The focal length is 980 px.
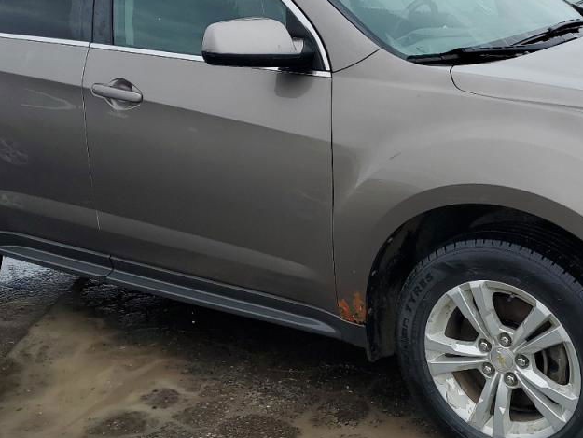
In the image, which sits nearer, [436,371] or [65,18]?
[436,371]

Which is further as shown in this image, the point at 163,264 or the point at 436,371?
the point at 163,264

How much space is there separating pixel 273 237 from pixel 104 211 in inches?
32.9

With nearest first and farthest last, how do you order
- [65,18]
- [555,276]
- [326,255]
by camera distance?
1. [555,276]
2. [326,255]
3. [65,18]

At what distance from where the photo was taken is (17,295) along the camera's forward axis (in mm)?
5108

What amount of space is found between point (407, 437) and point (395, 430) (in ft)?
0.21

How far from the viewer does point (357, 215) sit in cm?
313

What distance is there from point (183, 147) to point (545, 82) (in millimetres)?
1332

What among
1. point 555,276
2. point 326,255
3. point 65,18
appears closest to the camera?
point 555,276

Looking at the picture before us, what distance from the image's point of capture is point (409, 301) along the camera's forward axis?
122 inches

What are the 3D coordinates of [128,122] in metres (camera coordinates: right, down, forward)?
(-0.60, -0.36, 3.68)

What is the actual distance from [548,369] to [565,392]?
108mm

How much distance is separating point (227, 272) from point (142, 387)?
666mm

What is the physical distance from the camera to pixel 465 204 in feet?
9.70

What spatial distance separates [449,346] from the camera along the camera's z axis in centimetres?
306

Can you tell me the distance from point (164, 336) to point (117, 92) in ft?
3.98

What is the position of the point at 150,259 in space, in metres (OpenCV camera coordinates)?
(-0.54, 0.15, 3.82)

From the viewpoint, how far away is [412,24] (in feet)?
11.0

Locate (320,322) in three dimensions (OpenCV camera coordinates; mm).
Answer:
(102, 358, 3413)

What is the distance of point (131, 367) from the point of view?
410 centimetres

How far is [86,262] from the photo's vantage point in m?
4.10

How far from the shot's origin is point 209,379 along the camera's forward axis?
393 cm

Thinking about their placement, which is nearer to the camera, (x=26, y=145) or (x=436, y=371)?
(x=436, y=371)
